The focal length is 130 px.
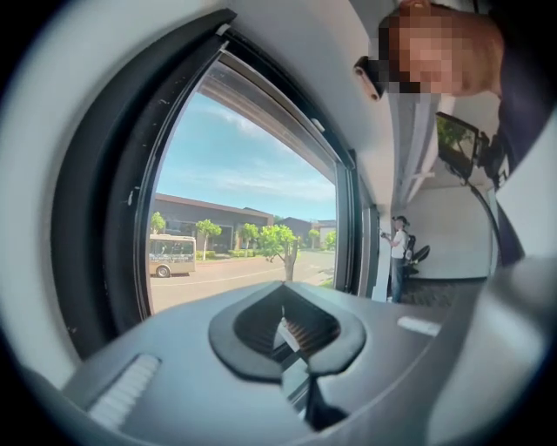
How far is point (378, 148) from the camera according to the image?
575 mm

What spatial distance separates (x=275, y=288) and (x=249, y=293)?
0.020 metres

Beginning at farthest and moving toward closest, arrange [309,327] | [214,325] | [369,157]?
[369,157]
[309,327]
[214,325]

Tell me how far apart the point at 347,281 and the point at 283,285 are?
26.18 inches

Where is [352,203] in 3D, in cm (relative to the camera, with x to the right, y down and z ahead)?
(39.5, -9.4, 65.8)

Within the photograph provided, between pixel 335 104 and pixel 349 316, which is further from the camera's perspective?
pixel 335 104

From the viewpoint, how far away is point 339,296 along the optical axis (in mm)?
76

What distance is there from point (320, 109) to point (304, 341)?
64.2 cm

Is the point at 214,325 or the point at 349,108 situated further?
the point at 349,108

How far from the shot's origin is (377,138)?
1.663ft

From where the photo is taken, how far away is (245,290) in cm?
8.6

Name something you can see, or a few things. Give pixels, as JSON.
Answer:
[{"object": "window glass", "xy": [234, 192]}]

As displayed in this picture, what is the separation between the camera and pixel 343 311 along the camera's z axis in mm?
61

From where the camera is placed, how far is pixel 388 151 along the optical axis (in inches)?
22.47

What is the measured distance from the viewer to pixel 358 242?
62.4 cm

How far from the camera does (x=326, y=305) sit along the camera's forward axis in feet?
0.223

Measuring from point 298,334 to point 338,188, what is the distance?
28.60 inches

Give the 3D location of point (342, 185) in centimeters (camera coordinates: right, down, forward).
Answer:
(35.4, -19.4, 68.2)
